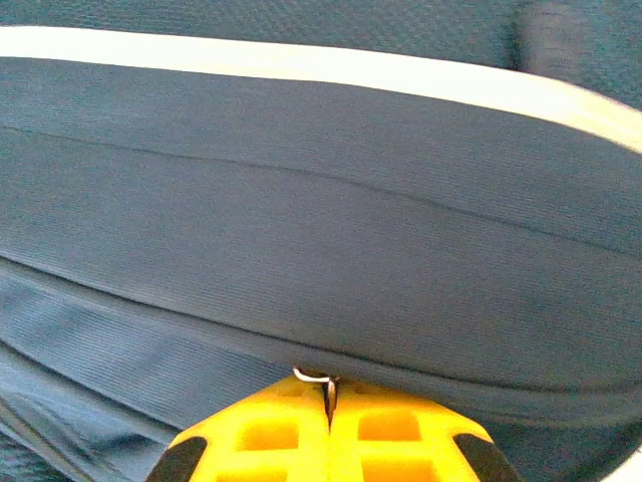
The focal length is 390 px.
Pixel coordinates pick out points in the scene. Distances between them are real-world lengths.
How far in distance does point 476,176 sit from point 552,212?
0.68 inches

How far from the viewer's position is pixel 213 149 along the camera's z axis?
0.10 meters

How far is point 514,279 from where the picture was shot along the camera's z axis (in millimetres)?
80

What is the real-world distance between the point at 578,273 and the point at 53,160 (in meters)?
0.13

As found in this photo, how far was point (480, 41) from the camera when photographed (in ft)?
0.28

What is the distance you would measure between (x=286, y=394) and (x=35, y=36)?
12.0cm

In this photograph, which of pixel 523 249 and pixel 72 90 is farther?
pixel 72 90

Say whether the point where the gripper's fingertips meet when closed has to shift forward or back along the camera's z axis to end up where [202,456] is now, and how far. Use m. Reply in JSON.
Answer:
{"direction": "back", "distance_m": 0.035}

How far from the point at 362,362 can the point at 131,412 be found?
0.259ft

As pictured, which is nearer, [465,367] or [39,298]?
[465,367]

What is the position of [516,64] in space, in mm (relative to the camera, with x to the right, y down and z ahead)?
(43, -39, 86)

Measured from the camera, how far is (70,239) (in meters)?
0.10

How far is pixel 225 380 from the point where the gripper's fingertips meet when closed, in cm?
3.2

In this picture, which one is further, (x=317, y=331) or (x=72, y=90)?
(x=72, y=90)

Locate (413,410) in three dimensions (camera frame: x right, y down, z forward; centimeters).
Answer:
(1.6, 3.0, 7.0)

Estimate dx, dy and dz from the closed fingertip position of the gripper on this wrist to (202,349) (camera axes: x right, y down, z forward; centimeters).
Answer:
(-3.4, -0.6, 1.3)

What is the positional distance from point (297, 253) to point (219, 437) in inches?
1.52

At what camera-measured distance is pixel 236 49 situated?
9.4cm

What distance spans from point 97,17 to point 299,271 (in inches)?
3.60

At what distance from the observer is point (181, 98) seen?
98mm

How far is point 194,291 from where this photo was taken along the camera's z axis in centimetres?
9.1

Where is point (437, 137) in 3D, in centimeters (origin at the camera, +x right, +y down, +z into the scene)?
(2.5, -2.2, 8.4)

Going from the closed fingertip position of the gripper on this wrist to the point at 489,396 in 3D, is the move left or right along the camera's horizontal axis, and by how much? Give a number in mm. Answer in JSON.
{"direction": "right", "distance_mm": 32}

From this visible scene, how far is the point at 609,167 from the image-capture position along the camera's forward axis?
0.08 meters

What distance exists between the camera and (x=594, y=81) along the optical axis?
0.08m
